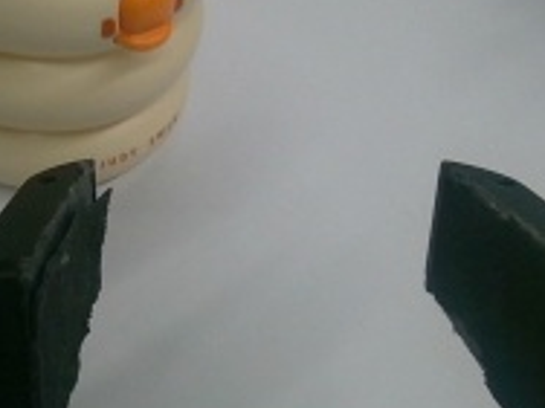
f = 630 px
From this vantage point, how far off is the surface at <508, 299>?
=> 87 mm
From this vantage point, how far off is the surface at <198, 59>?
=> 273 mm
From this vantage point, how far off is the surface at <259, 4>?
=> 305 mm
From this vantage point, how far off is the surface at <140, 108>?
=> 196 mm
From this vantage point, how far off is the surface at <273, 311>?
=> 217 mm
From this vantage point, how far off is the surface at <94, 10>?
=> 149 mm
